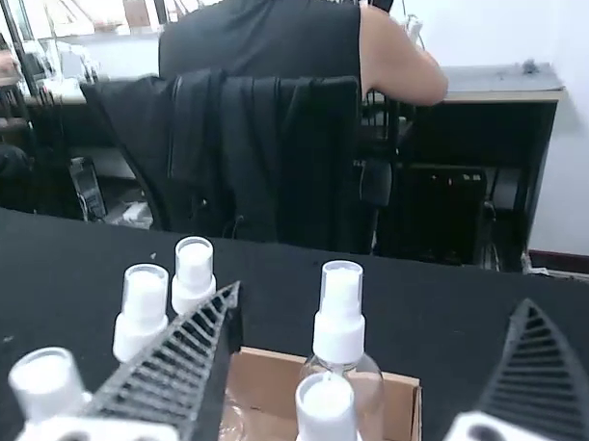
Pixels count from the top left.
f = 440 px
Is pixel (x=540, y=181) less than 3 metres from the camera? Yes.
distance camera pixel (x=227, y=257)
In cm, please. It's about 47.2 centimetres away.
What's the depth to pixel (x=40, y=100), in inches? About 68.9 inches from the camera.
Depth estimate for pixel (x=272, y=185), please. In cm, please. Maybe 66.6 centimetres.
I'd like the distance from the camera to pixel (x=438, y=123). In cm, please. Pixel (x=438, y=123) sits about 164.4 centimetres away.
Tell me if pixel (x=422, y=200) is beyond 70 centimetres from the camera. Yes.
